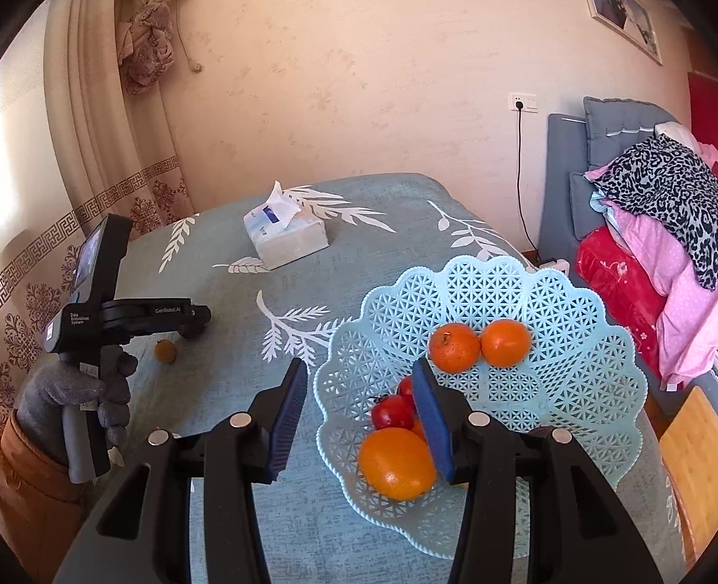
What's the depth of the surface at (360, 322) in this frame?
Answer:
21.0 centimeters
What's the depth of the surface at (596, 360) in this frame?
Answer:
15.1 centimeters
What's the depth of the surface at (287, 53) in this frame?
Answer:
77.7 centimeters
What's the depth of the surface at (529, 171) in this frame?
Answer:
117.5 centimeters
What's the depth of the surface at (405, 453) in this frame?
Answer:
12.3 centimeters
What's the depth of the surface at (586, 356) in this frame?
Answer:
16.0 centimeters
